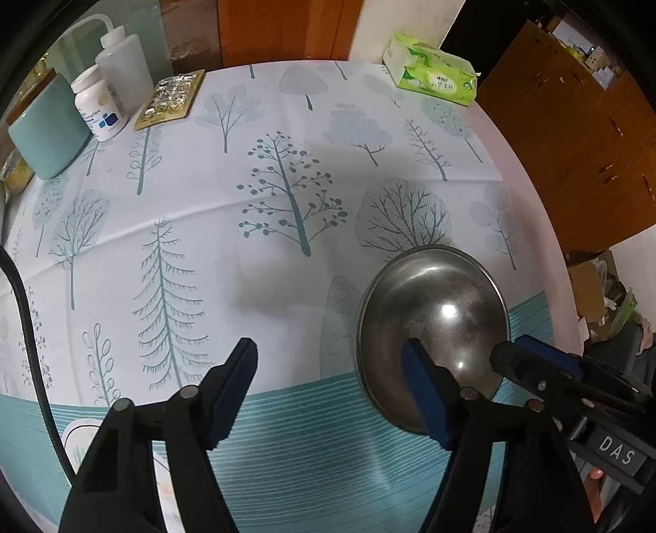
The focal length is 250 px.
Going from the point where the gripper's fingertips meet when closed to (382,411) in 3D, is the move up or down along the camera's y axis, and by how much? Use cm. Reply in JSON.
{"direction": "down", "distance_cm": 3.0}

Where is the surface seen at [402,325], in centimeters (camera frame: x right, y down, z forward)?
(4.4, 2.7, 13.9)

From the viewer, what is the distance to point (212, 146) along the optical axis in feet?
0.64

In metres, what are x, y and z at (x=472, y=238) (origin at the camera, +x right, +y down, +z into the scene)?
(0.141, -0.038, 0.214)

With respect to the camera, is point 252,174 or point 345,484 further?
point 252,174

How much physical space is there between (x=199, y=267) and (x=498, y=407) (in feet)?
0.63

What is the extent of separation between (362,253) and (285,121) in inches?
6.13

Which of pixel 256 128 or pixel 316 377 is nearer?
pixel 316 377

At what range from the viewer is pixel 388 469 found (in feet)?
0.49

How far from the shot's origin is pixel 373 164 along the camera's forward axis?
216 mm

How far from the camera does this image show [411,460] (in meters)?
0.15

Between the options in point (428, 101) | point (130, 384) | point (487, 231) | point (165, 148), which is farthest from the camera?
point (428, 101)

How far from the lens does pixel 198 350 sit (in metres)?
0.15

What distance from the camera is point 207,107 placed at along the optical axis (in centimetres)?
21.0

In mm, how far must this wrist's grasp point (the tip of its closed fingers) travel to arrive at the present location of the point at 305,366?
44

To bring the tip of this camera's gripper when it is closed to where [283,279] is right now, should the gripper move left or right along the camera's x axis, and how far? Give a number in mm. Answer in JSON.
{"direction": "left", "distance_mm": 30}

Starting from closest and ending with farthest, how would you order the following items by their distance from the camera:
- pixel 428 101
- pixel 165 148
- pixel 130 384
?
1. pixel 130 384
2. pixel 165 148
3. pixel 428 101

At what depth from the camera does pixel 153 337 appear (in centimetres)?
15.0

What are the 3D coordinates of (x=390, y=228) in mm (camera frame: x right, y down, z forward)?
(52, -41, 200)

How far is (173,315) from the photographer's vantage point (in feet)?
0.51

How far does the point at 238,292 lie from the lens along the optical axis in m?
0.17

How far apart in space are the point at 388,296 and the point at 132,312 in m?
0.18

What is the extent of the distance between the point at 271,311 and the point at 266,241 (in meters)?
0.05

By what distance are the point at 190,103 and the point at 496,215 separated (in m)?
0.37

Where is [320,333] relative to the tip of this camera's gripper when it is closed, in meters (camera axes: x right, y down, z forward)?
(-0.004, 0.003, 0.040)

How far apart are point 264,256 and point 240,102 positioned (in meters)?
0.19

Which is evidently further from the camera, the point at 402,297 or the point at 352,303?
the point at 352,303
